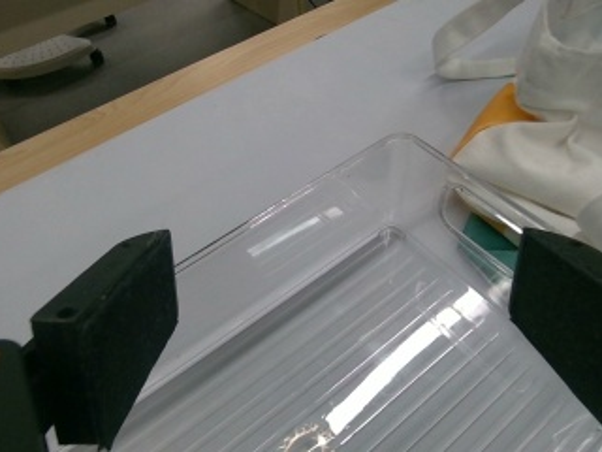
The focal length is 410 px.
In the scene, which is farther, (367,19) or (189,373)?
(367,19)

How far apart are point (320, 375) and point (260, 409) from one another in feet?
0.114

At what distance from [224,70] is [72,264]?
27.0 centimetres

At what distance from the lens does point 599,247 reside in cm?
17.9

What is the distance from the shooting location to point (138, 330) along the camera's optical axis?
0.078 metres

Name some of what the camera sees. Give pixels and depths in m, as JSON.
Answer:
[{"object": "ribbed tray floor", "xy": [371, 360], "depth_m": 0.215}]

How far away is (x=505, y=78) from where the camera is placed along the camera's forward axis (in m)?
0.357

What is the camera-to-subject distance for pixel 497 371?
0.675 ft

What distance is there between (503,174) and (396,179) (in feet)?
0.195

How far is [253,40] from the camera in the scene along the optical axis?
0.483 meters

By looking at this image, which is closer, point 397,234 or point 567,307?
point 567,307

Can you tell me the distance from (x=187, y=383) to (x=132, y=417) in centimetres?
3.1

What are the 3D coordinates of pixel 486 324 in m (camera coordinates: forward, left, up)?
(0.221, -0.101, -0.054)

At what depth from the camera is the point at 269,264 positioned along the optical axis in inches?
10.25

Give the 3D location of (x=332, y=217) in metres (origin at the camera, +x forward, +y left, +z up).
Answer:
(0.278, -0.021, 0.006)

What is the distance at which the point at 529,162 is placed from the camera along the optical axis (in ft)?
0.720

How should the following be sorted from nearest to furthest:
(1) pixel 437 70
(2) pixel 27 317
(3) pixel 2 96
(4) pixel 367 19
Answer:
1. (2) pixel 27 317
2. (1) pixel 437 70
3. (4) pixel 367 19
4. (3) pixel 2 96

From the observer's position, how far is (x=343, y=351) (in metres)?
0.220
